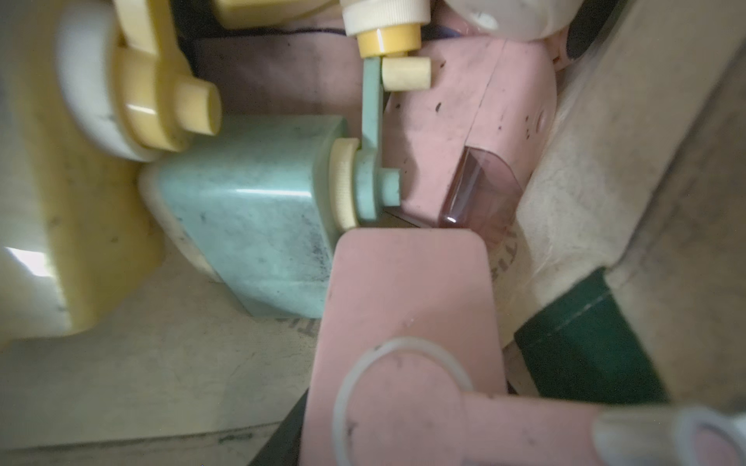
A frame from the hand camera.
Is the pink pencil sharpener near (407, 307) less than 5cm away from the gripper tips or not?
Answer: yes
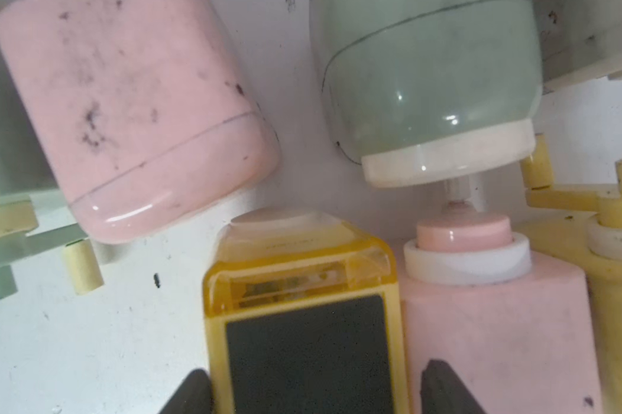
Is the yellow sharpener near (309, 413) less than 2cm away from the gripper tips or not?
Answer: yes
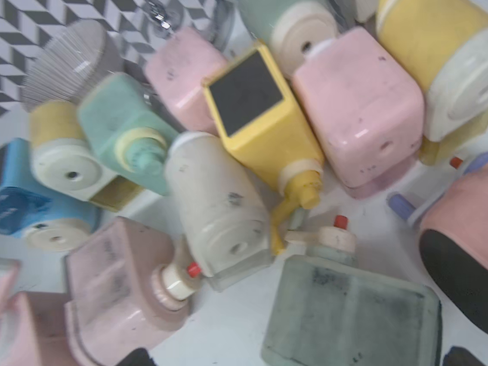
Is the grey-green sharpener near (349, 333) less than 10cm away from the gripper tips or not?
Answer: yes
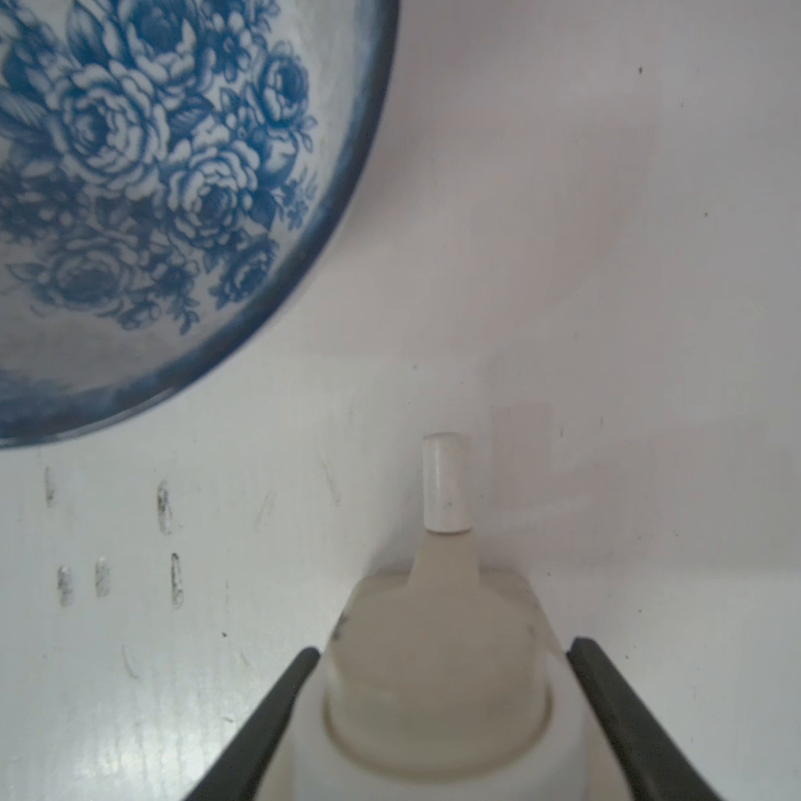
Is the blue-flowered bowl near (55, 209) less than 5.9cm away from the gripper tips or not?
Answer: no
